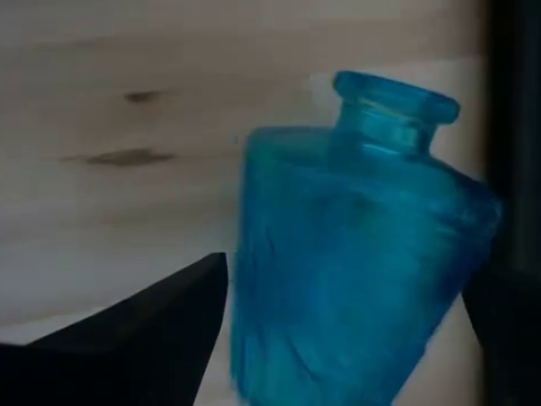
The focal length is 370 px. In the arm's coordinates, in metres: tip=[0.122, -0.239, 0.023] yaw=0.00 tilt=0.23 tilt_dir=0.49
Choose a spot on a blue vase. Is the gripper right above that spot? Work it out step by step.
Blue vase: at (356, 244)
Going straight down, the gripper lands at: (348, 266)
Gap right in the picture ~ -0.001 m
Gap up in the picture ~ 0.010 m
Picture right, in the arm's axes = (cos(yaw), sin(yaw)) = (cos(0.00), sin(0.00)) = (1.000, 0.000)
Picture up, in the arm's axes = (-sin(yaw), cos(yaw)) = (0.000, 1.000)
Move = gap right * picture right + gap up * picture up = -0.001 * (1.000, 0.000) + 0.010 * (0.000, 1.000) = (-0.001, 0.010) m
Goal = tip + move = (0.122, -0.239) + (-0.001, 0.010) = (0.121, -0.229) m
Length of the move = sqrt((-0.001)**2 + 0.010**2) = 0.010 m
Lined up (within 0.02 m)? 0.010 < 0.02, so yes
